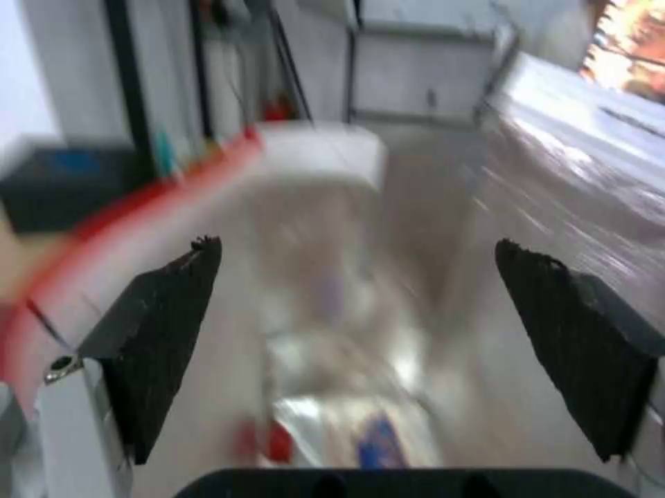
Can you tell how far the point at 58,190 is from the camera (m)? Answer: 0.598 meters, roughly.
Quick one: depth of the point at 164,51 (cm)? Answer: 109.8 centimeters or so.
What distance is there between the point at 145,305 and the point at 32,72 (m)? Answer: Just about 0.831 meters.
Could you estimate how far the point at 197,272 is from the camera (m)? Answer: 0.111 meters.
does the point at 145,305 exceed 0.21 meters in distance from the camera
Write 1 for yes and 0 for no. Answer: 0
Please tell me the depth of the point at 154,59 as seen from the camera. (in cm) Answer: 107.5 centimeters, roughly.
